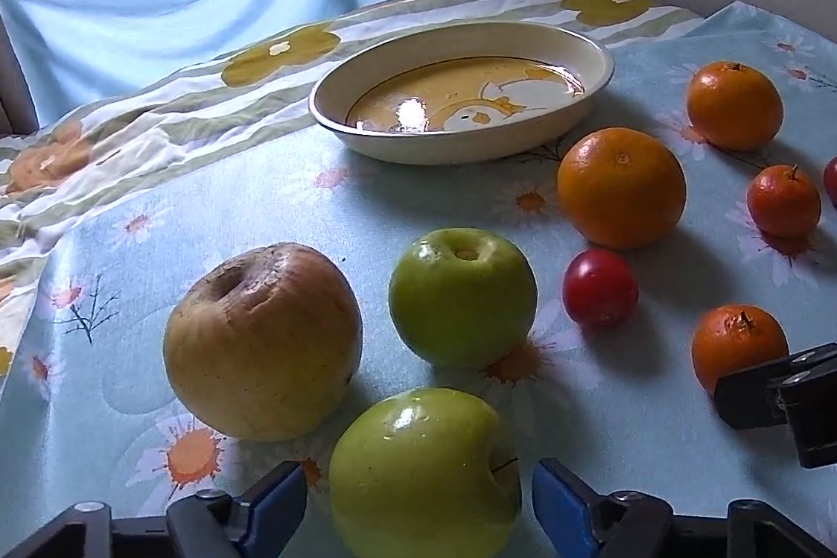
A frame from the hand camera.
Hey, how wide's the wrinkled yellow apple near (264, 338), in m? approx. 0.070 m
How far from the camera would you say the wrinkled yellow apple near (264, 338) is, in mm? approx. 168 mm
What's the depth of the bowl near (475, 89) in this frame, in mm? approx. 363 mm
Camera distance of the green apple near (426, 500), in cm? approx. 13.0 cm
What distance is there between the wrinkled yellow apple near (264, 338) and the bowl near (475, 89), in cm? approx. 27.9 cm
